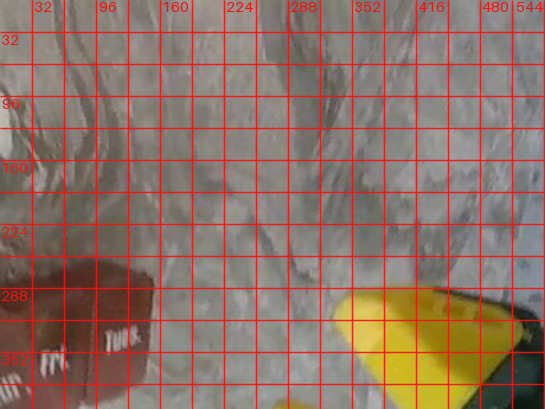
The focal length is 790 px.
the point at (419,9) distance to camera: 0.439 m.
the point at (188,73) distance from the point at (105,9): 0.049 m.
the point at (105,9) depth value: 0.240 m.
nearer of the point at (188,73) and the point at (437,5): The point at (188,73).
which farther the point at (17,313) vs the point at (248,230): The point at (248,230).
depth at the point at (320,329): 0.423 m.
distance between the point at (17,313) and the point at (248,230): 0.146 m.
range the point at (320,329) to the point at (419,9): 0.182 m.
